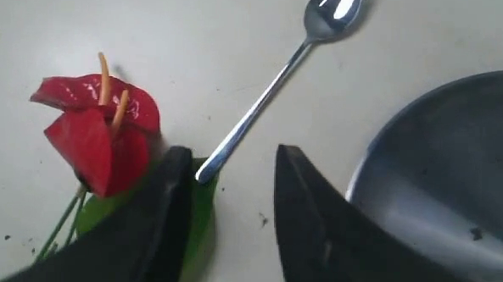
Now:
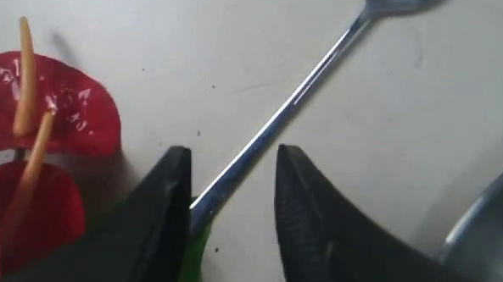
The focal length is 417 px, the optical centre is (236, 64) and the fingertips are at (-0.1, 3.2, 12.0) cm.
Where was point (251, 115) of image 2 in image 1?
[242, 104]
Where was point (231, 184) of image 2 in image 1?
[230, 147]
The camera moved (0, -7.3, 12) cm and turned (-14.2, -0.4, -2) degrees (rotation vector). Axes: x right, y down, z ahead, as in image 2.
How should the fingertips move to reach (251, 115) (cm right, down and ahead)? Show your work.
Match in image 1: (242, 104)
Lens distortion: small
With the camera's turn undone = (242, 104) rotated by (14.2, 0.4, 2) degrees = (245, 0)
Parallax in y = 0 - 115 = -115 px
Pixels from centre = 0 - 64 = -64 px
Depth = (focal length × move down - pixels from centre × move ahead) / parallax = (417 × (-7.3) - (-64) × 12) / (-115) = (-3044.1 - (-768)) / (-115) = -2276.1 / (-115) = 19.8 cm
Right of the camera = (x - centre x) × depth / focal length = (251 - 236) × 19.8 / 417 = 0.7 cm
Down from the camera = (y - centre y) × depth / focal length = (115 - 64) × 19.8 / 417 = 2.4 cm
From the fingertips = (right, down, depth) - fingertips = (0.7, 2.4, 19.8) - (-0.1, 3.2, 12.0) = (0.8, -0.8, 7.8) cm
Between the fingers? no
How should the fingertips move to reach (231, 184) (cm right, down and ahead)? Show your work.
Match in image 1: (230, 147)
Lens distortion: small
With the camera's turn undone = (230, 147) rotated by (14.2, 0.4, 2) degrees = (232, 42)
Parallax in y = 42 - 184 = -142 px
Pixels from centre = 42 - 64 = -22 px
Depth = (focal length × move down - pixels from centre × move ahead) / parallax = (417 × (-7.3) - (-22) × 12) / (-142) = (-3044.1 - (-264)) / (-142) = -2780.1 / (-142) = 19.6 cm
Right of the camera = (x - centre x) × depth / focal length = (231 - 236) × 19.6 / 417 = -0.2 cm
Down from the camera = (y - centre y) × depth / focal length = (184 - 64) × 19.6 / 417 = 5.6 cm
From the fingertips = (right, down, depth) - fingertips = (-0.2, 5.6, 19.6) - (-0.1, 3.2, 12.0) = (-0.1, 2.4, 7.6) cm
Between the fingers? no
